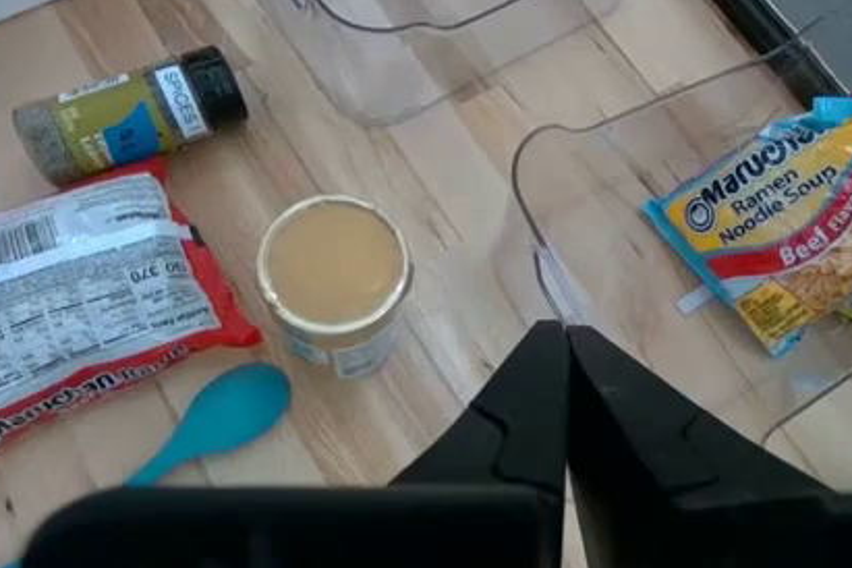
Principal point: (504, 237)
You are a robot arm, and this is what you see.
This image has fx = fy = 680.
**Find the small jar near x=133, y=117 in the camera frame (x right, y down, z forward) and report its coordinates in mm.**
[-189, -61, 343]

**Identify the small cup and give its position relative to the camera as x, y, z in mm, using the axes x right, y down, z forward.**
[-62, 44, 272]

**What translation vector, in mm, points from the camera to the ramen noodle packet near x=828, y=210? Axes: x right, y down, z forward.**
[168, -13, 348]

